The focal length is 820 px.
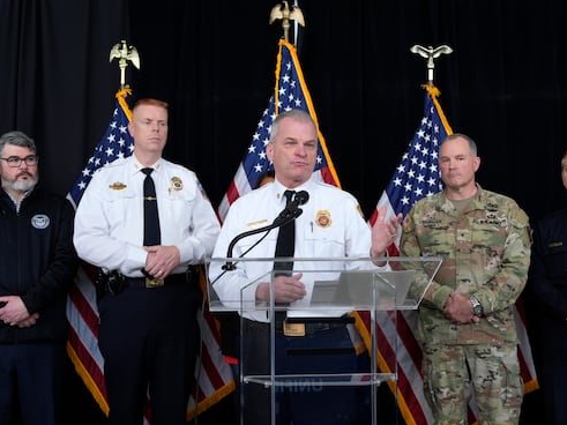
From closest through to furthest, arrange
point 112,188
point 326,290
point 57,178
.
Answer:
point 326,290, point 112,188, point 57,178

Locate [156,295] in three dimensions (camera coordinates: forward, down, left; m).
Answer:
(3.58, 0.36, 0.55)

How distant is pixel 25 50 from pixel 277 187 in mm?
2047

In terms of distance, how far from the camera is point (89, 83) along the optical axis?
4538 millimetres

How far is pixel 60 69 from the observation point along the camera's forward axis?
14.9ft

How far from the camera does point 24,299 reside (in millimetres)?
3677

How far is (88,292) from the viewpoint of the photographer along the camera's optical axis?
409 centimetres

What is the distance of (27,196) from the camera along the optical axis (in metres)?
3.92

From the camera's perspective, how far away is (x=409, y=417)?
13.1 feet

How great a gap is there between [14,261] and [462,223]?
205 cm

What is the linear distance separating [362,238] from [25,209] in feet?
5.58

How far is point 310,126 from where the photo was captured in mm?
3073

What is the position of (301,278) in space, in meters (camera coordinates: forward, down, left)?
(2.24, 0.18, -0.05)

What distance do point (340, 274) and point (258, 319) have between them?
1.10 feet

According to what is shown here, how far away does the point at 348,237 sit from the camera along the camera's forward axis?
3.13 metres

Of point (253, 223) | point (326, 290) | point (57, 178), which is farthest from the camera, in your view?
point (57, 178)

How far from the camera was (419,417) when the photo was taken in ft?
13.1

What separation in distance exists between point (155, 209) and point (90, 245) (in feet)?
1.10

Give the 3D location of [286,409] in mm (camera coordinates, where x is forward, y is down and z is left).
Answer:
(2211, 533, -9)

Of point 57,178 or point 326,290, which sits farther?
point 57,178

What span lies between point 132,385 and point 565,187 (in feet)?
8.05

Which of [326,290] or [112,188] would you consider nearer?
[326,290]

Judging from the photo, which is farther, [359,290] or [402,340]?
[402,340]
